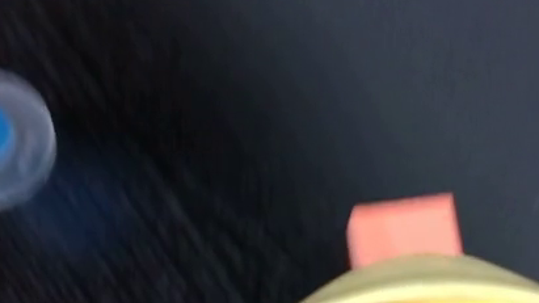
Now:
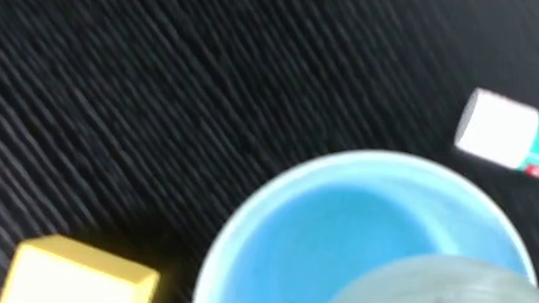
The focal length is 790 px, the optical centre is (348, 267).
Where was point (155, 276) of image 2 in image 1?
out of view
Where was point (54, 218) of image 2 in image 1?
out of view
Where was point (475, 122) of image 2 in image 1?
out of view
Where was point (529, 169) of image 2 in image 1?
out of view
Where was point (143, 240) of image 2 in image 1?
out of view
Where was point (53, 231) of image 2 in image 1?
out of view
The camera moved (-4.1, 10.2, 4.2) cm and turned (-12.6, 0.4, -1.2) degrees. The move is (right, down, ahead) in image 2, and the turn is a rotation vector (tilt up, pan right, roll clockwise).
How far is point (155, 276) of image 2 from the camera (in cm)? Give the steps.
Same point in image 1: out of view, so can't triangulate
Depth ≈ 27.2 cm
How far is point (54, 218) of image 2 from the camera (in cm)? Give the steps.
Same point in image 1: out of view, so can't triangulate
Depth ≈ 27.5 cm
